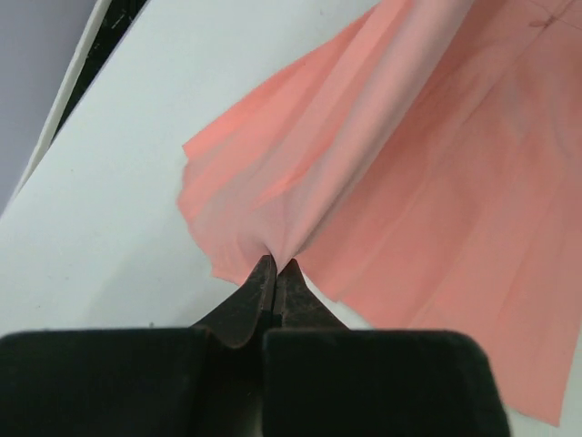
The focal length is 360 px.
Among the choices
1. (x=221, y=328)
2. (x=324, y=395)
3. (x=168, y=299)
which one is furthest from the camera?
(x=168, y=299)

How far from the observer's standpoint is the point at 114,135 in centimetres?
45.8

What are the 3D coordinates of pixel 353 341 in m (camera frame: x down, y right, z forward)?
(0.011, 0.006, 0.033)

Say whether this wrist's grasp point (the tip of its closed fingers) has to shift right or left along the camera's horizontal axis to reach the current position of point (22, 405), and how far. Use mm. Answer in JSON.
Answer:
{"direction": "left", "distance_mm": 17}

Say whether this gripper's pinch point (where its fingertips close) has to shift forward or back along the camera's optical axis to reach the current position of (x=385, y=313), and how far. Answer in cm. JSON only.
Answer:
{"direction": "forward", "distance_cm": 21.3}

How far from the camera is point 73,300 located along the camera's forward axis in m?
0.479

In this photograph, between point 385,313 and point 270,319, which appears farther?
point 385,313

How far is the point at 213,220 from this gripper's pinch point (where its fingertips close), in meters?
0.271

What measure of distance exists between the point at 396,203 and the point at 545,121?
158mm

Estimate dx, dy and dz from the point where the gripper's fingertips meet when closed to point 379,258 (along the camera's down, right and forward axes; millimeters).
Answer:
(19, 95, 218)

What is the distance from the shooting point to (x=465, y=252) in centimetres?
35.1

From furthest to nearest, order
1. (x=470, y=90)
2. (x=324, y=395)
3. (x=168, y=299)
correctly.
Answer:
(x=168, y=299)
(x=470, y=90)
(x=324, y=395)

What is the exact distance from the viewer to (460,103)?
0.351 m

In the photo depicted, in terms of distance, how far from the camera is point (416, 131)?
0.359 metres

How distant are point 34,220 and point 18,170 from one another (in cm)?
10.1

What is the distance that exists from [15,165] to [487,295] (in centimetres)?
64.8

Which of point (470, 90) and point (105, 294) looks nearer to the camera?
point (470, 90)

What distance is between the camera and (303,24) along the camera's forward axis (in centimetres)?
39.9

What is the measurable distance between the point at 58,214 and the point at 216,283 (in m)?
0.250

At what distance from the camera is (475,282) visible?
347 mm

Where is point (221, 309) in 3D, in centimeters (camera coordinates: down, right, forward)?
(2.2, -1.8, 8.9)

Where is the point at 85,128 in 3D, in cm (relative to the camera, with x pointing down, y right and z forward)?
(-12.6, -27.6, 46.8)

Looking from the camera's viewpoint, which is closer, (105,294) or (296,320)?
(296,320)

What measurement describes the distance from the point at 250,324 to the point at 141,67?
468 mm

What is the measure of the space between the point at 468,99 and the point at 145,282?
0.424m

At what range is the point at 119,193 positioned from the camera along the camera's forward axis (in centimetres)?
45.7

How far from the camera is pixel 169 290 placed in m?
0.443
